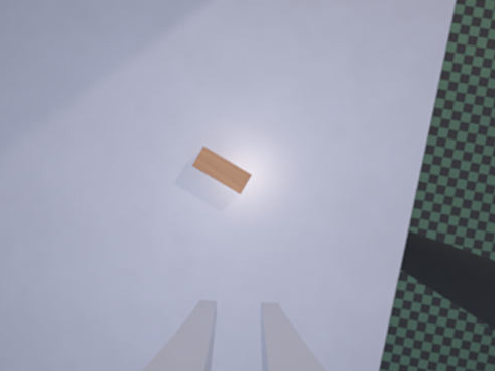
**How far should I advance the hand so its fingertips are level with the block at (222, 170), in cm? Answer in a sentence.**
Along the tool axis, the block at (222, 170) sits beyond the tool tip by 29.3cm.

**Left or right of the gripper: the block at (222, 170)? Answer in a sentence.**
The block at (222, 170) lies to the gripper's left.

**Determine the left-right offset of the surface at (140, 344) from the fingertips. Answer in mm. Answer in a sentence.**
In the left-right direction, the surface at (140, 344) is displaced from the claw by 132mm left.

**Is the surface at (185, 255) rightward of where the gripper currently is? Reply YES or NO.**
NO

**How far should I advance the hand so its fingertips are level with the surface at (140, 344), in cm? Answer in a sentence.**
Only counting the approach direction, the surface at (140, 344) is forward of the fingertip plane by 24.7cm.

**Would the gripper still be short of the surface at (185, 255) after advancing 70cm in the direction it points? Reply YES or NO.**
NO

